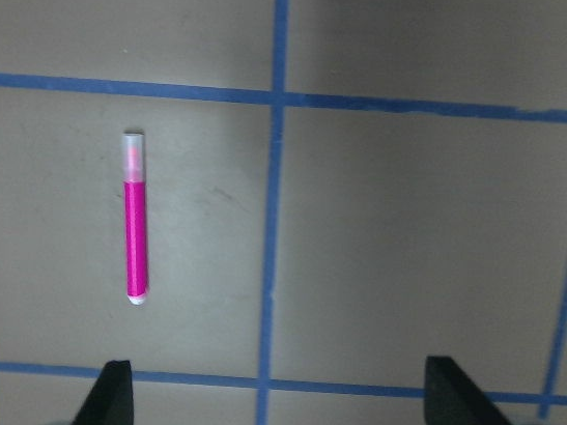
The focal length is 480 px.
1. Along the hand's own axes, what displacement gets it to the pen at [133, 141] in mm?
94 left / 75 up / 214 forward
